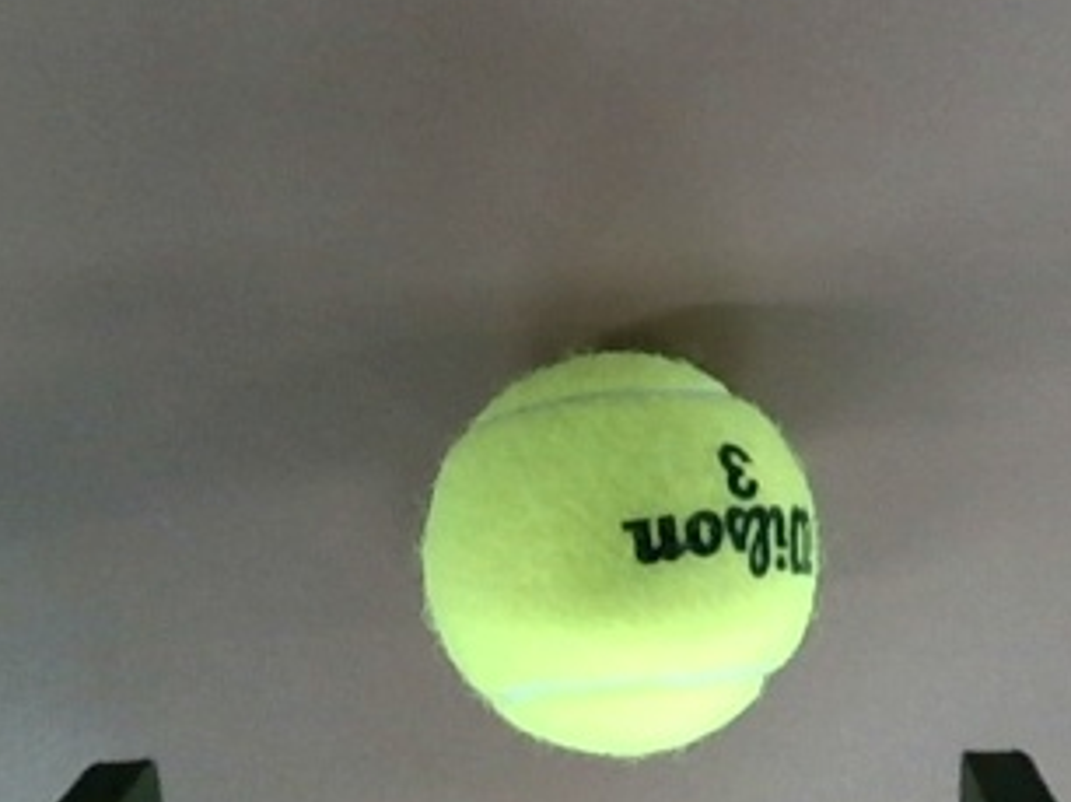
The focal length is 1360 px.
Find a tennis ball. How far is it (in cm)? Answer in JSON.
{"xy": [617, 551], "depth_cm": 19.7}
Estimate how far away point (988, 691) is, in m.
0.289
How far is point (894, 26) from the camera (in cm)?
21.8
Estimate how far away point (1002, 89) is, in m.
0.223
